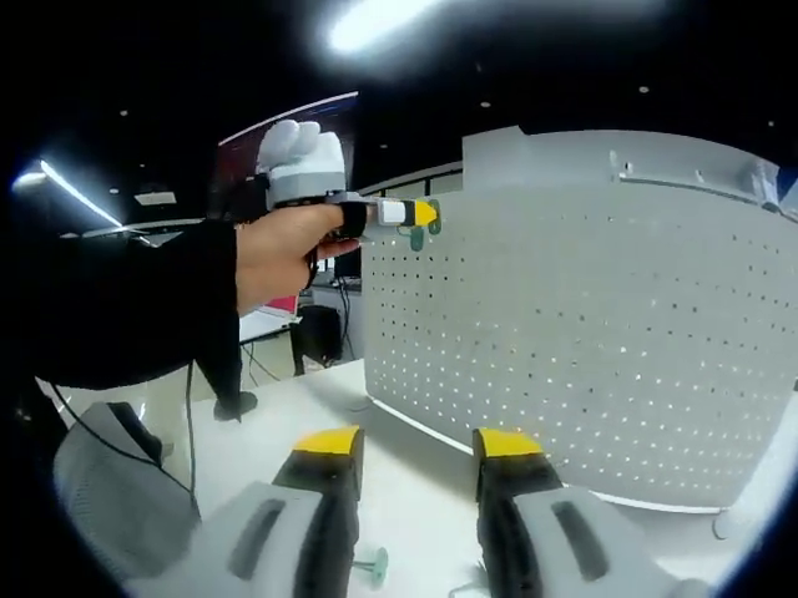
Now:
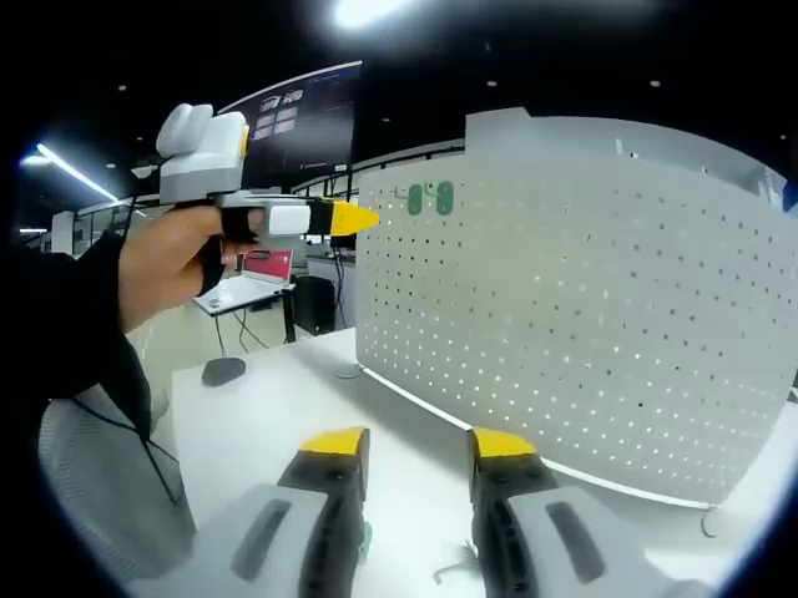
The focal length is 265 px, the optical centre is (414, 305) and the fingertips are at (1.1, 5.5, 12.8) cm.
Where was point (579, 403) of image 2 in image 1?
[583, 426]
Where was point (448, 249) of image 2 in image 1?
[451, 282]
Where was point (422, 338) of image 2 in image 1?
[429, 371]
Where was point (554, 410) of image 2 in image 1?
[559, 434]
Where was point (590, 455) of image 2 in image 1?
[597, 474]
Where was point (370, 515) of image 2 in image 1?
[384, 541]
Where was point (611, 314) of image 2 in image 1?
[611, 339]
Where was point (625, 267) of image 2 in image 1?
[623, 292]
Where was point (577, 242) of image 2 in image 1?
[576, 271]
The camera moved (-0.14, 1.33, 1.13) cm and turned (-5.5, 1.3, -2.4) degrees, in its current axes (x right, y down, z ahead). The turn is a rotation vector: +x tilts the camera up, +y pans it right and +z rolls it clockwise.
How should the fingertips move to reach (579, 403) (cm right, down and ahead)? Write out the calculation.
Match in image 1: (583, 426)
Lens distortion: too large to triangulate
Depth by eye ≈ 23.7 cm
Right of the camera ≈ 18.2 cm
Down from the camera ≈ 10.8 cm
From the fingertips = (right, down, depth) − fingertips = (18.2, 10.8, 23.7) − (1.1, 5.5, 12.8) = (17.1, 5.3, 10.9) cm
If I closed now, would that point be between the fingertips? no
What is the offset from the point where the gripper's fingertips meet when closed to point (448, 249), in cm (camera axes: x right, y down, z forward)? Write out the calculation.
Match in image 1: (451, 282)
Lens distortion: too large to triangulate
Depth by eye ≈ 32.9 cm
Right of the camera ≈ 4.3 cm
Down from the camera ≈ -7.1 cm
From the fingertips = (right, down, depth) − fingertips = (4.3, -7.1, 32.9) − (1.1, 5.5, 12.8) = (3.2, -12.6, 20.1) cm
If I closed now, would that point be between the fingertips? no
